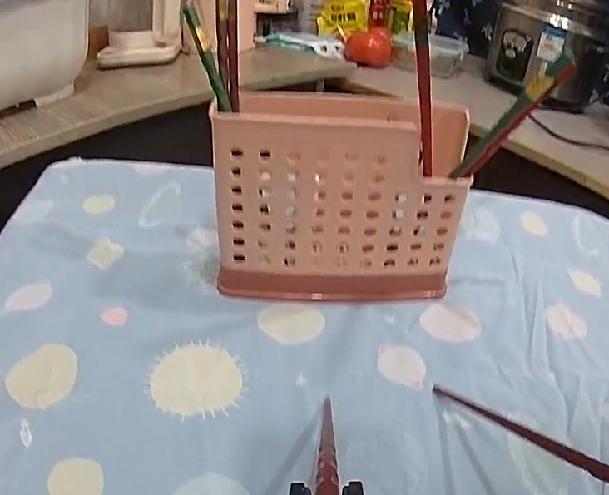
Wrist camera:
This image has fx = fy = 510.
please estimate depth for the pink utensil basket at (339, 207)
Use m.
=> 0.364
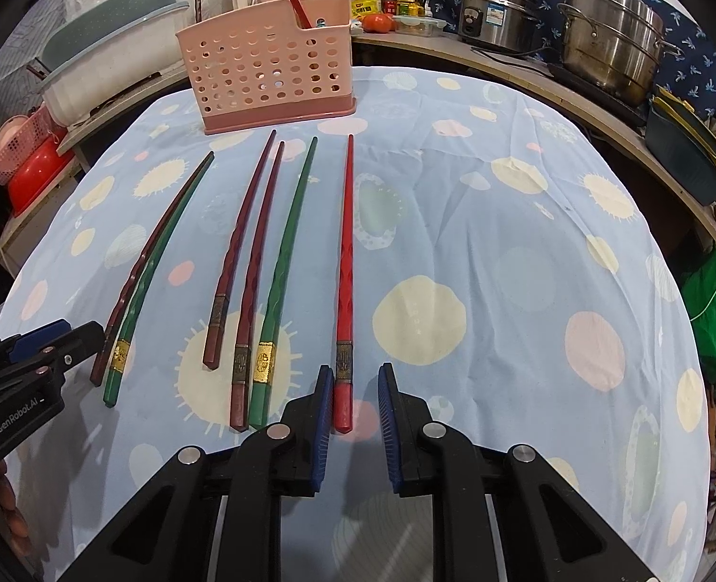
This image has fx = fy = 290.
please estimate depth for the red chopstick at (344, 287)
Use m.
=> 0.153
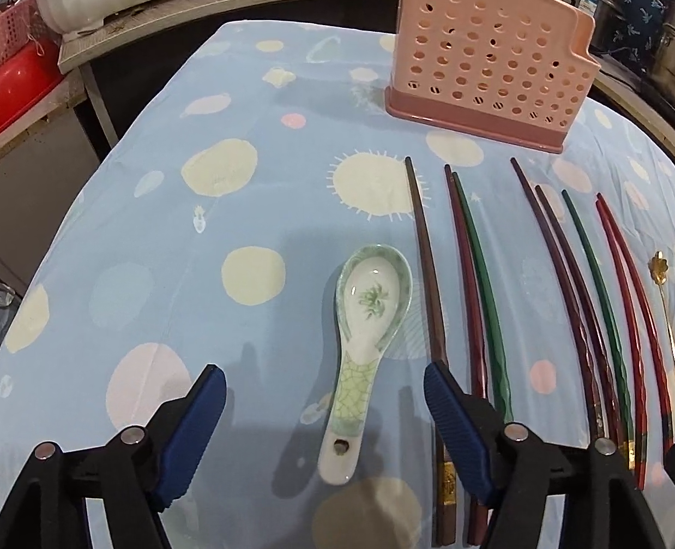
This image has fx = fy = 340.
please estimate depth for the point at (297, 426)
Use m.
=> 0.134
